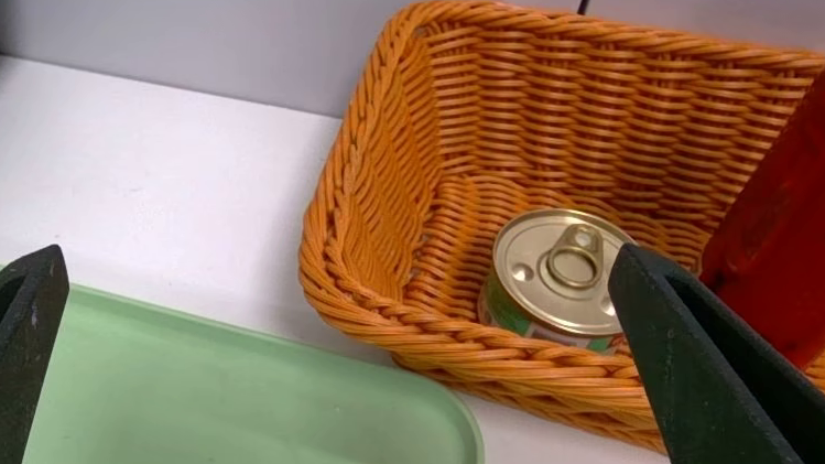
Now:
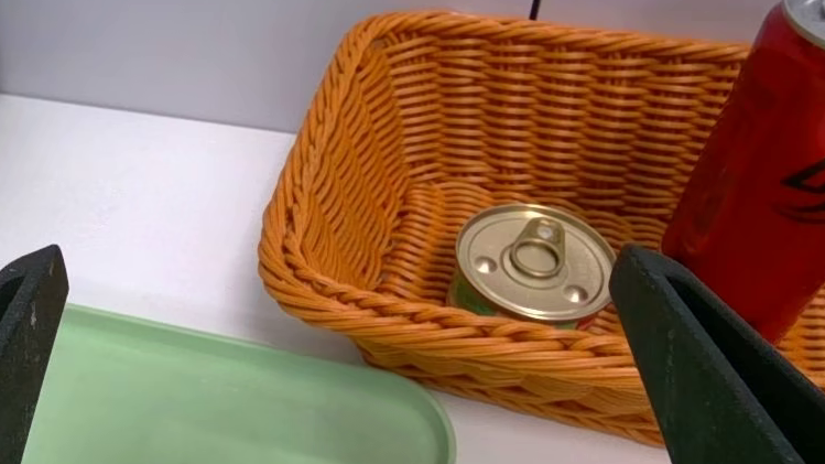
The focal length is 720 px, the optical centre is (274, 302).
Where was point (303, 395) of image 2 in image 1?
[330, 393]
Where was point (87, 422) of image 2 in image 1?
[114, 413]
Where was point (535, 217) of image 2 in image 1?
[574, 223]
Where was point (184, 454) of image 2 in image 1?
[211, 449]
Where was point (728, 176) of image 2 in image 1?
[782, 202]
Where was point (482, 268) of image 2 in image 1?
[519, 275]
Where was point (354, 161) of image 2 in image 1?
[391, 157]
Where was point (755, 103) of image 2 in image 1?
[820, 131]
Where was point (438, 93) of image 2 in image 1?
[478, 85]
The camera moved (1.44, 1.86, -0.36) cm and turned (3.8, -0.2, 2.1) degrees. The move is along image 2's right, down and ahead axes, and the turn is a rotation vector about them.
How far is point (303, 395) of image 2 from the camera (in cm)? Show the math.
In image 1: (330, 393)
Lens distortion: small
Corrected for the turn = (330, 393) rotated by (-3.8, 0.2, -2.1) degrees = (337, 440)
Parallax in y = 440 - 395 = 45 px
Pixels from centre = 440 - 302 = 138 px
Depth = (focal length * move down - pixels from centre * move ahead) / parallax = (720 * 1.86 - 138 * (-0.36)) / 45 = (1339.2 - (-49.68)) / 45 = 1388.88 / 45 = 30.9 cm
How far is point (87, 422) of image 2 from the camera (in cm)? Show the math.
In image 1: (114, 413)
Lens distortion: small
Corrected for the turn = (114, 413) rotated by (-3.8, 0.2, -2.1) degrees = (120, 468)
Parallax in y = 468 - 422 = 46 px
Pixels from centre = 468 - 302 = 166 px
Depth = (focal length * move down - pixels from centre * move ahead) / parallax = (720 * 1.86 - 166 * (-0.36)) / 46 = (1339.2 - (-59.76)) / 46 = 1398.96 / 46 = 30.4 cm
